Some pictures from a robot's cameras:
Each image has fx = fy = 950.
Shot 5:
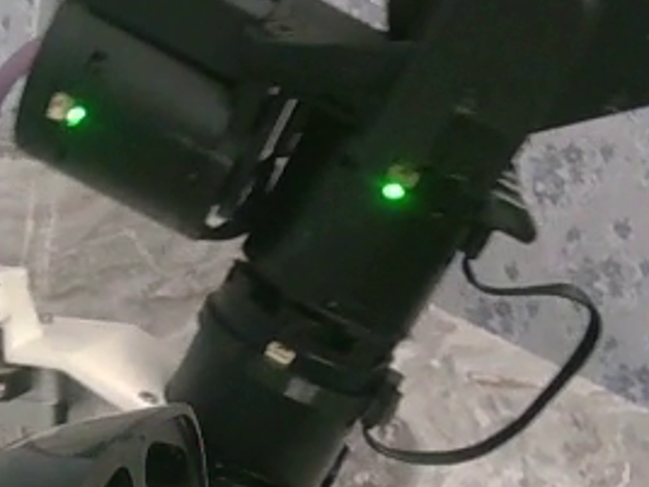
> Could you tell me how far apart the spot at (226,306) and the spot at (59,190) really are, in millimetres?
471 millimeters
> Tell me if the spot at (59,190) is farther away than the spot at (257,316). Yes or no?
yes
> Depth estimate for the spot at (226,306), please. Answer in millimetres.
253 millimeters
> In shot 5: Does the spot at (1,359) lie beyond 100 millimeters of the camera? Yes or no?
yes
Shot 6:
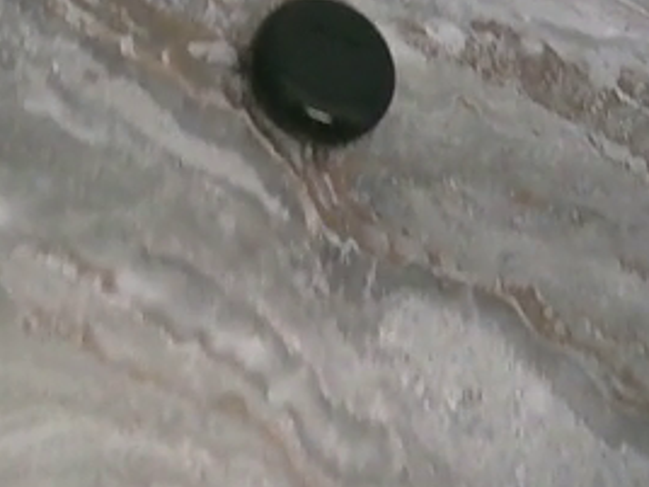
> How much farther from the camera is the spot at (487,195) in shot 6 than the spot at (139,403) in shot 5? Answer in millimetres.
92 millimeters
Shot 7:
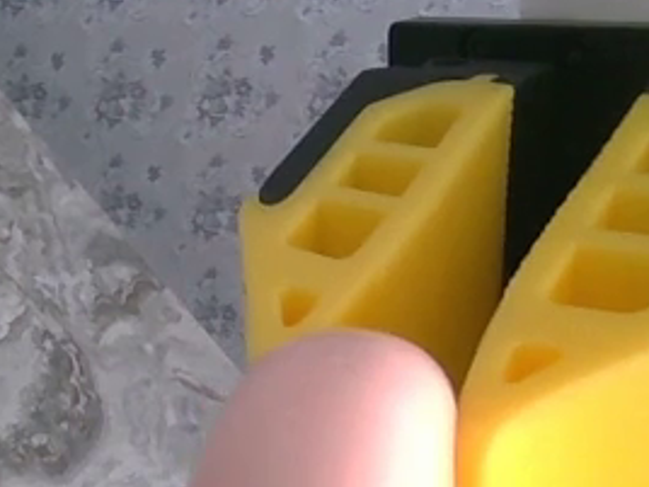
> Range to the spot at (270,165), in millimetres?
741 millimeters
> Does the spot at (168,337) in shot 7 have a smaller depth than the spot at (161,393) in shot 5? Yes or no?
no
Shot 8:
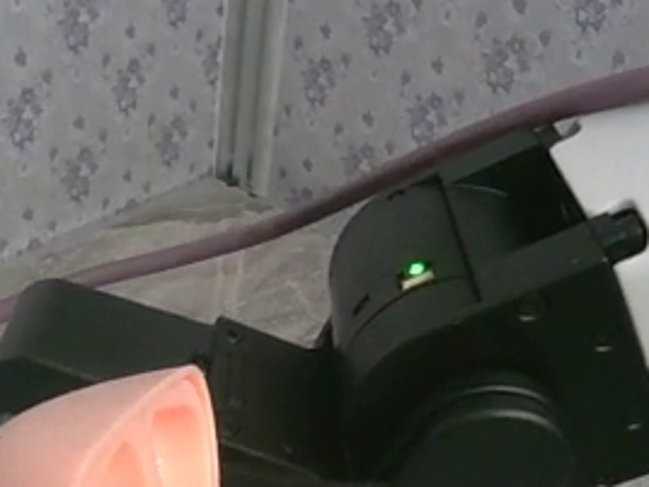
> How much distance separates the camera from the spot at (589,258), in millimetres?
188 millimeters
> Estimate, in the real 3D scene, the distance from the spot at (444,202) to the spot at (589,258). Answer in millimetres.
38 millimeters
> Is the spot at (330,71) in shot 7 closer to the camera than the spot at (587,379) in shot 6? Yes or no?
no
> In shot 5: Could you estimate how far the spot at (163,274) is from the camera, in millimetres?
624 millimeters
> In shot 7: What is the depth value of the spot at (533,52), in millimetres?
165 millimeters
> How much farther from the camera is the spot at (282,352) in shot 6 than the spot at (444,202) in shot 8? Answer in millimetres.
77 millimeters
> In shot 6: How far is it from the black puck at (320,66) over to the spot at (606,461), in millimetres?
168 millimeters
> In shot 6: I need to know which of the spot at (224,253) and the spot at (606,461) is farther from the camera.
the spot at (606,461)
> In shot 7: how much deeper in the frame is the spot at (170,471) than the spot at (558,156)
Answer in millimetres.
389 millimeters
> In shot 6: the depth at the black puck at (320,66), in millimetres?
308 millimeters
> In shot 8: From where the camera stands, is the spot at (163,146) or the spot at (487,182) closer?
the spot at (487,182)
